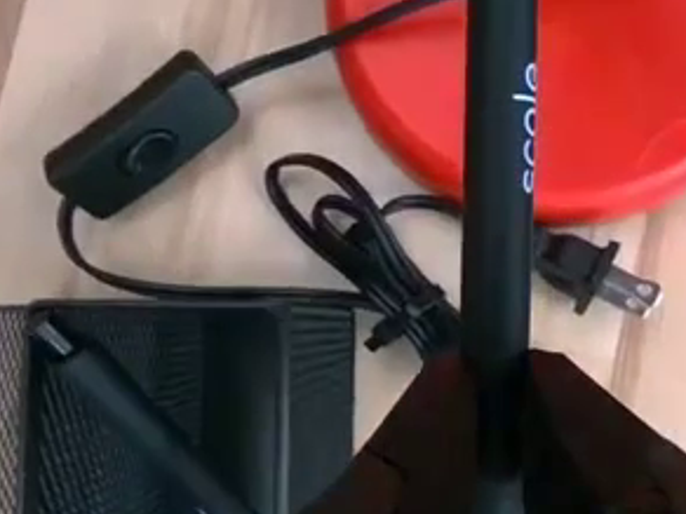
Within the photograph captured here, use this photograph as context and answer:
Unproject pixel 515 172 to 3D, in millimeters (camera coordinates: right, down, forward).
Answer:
(22, -11, 94)

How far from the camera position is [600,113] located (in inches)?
8.52

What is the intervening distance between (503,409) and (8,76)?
0.796ft

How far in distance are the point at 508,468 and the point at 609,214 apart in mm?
151

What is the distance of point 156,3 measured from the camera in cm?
26.8

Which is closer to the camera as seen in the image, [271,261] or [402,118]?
[402,118]

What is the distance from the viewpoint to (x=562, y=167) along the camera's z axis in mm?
218

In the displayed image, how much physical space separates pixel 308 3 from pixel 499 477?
206 millimetres

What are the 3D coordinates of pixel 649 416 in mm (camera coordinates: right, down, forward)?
(97, 51, 233)

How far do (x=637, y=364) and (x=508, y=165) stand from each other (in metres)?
0.164

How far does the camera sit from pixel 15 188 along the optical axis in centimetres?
27.2

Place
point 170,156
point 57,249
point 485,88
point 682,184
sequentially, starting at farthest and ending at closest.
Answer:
point 57,249
point 170,156
point 682,184
point 485,88

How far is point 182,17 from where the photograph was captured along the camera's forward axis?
26.7 cm

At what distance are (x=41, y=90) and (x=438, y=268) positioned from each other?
0.151 meters

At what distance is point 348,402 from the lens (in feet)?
0.784

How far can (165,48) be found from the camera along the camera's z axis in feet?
0.876

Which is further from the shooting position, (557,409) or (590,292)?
(590,292)

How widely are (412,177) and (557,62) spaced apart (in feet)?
0.189

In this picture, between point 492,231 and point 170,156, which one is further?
point 170,156

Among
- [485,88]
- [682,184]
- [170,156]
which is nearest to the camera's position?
[485,88]

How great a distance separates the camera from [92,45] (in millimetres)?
271

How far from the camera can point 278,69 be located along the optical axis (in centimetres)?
24.2

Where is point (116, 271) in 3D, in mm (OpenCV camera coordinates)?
(-75, 5, 265)
